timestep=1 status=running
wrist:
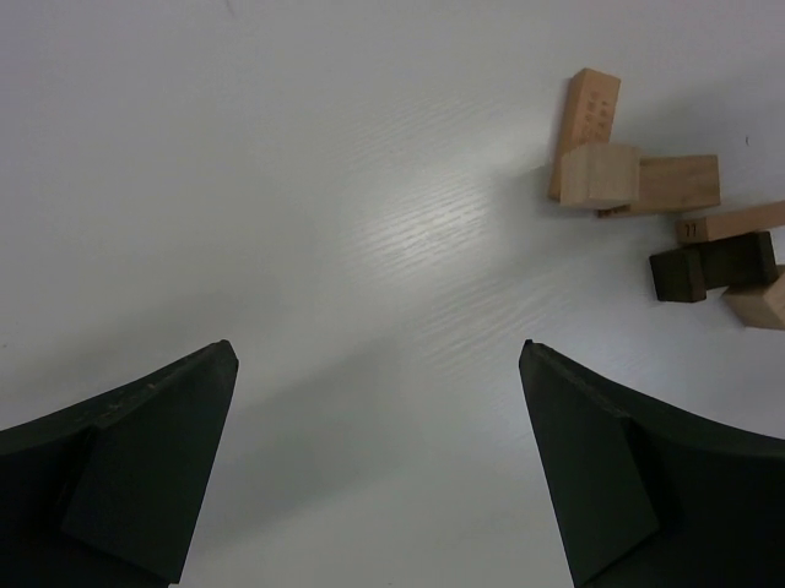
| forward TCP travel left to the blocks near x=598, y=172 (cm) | 12.3 |
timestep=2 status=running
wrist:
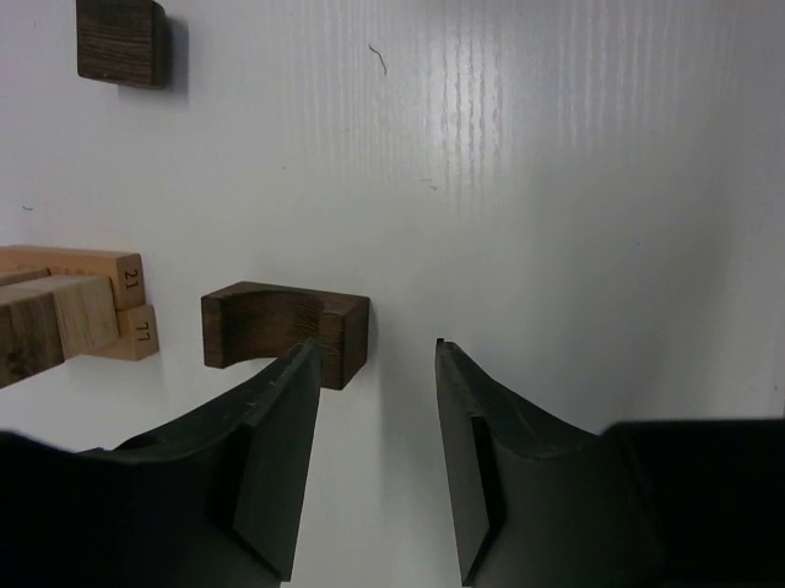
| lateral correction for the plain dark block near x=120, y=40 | left |
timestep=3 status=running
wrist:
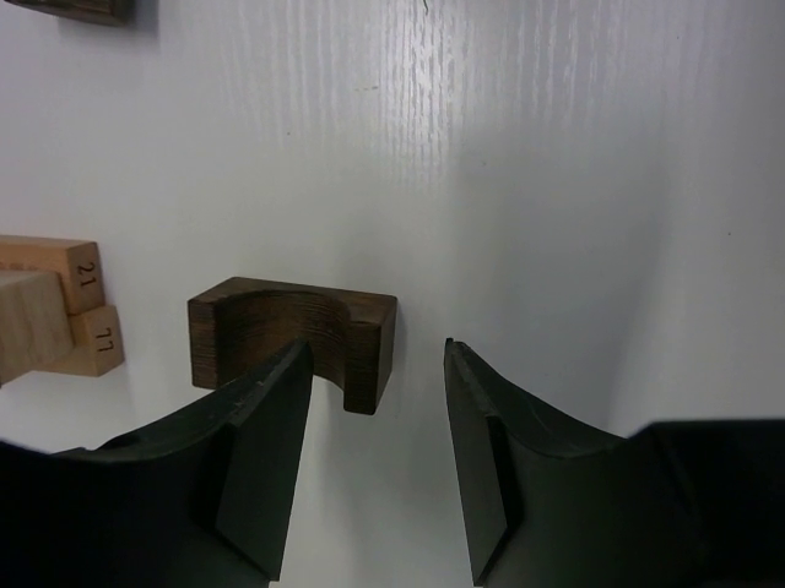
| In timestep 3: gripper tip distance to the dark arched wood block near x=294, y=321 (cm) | 3.0 |
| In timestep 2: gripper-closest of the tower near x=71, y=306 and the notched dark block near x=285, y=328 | notched dark block |
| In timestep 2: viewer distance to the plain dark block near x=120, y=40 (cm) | 18.1 |
